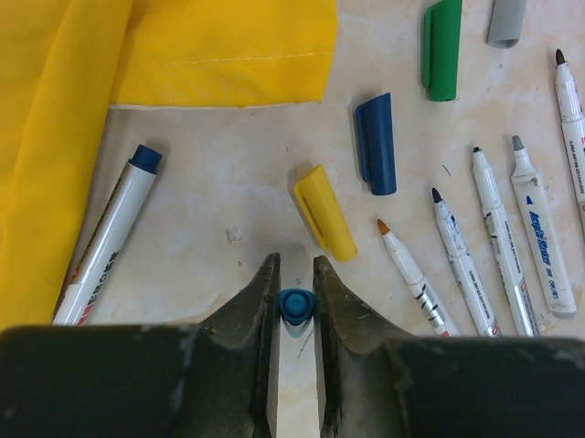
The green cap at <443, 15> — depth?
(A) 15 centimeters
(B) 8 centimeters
A
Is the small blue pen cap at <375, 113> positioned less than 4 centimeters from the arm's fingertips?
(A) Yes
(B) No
B
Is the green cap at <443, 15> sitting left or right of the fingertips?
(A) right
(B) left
A
